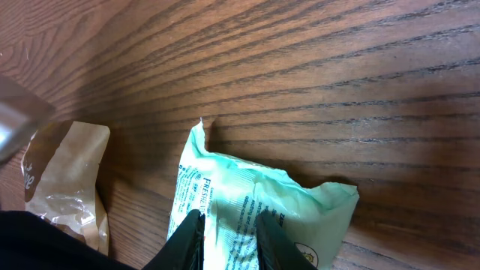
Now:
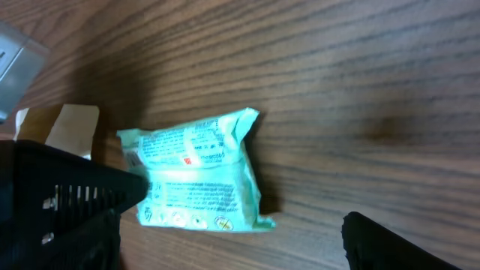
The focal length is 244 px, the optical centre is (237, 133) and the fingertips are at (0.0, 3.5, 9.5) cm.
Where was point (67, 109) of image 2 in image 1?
[76, 127]
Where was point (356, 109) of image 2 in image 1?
out of view
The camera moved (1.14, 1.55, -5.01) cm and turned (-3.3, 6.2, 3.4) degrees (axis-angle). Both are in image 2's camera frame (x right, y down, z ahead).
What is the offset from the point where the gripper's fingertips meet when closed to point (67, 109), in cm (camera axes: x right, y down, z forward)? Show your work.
Same point in image 1: (76, 127)
Lens distortion: small
Corrected for the turn = (76, 127) rotated by (3.3, -6.2, -3.4) degrees = (34, 123)
Disparity in x = 34 - 67 = -33 px
Pixels from centre = 34 - 237 = -203 px
Depth = (focal length × move right - pixels from centre × move ahead) / disparity = (244 × 1.14 - (-203) × (-5.01)) / (-33) = (278.16 - 1017.03) / (-33) = -738.87 / (-33) = 22.4 cm
Right of the camera ≈ -15.8 cm
Down from the camera ≈ -2.3 cm
From the fingertips = (right, down, depth) - fingertips = (-15.8, -2.3, 22.4) - (0.0, 3.5, 9.5) = (-15.8, -5.8, 12.9) cm
Is that point where the fingertips would close? no
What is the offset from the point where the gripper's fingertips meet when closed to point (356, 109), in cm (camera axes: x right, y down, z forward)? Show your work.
Same point in image 1: out of view, so can't triangulate
Estimated depth ≈ 12.8 cm
Right of the camera = (x - centre x) × depth / focal length = (356 - 237) × 12.8 / 244 = 6.2 cm
Down from the camera = (y - centre y) × depth / focal length = (109 - 133) × 12.8 / 244 = -1.3 cm
From the fingertips = (right, down, depth) - fingertips = (6.2, -1.3, 12.8) - (0.0, 3.5, 9.5) = (6.2, -4.8, 3.3) cm
Is that point where the fingertips would close? no
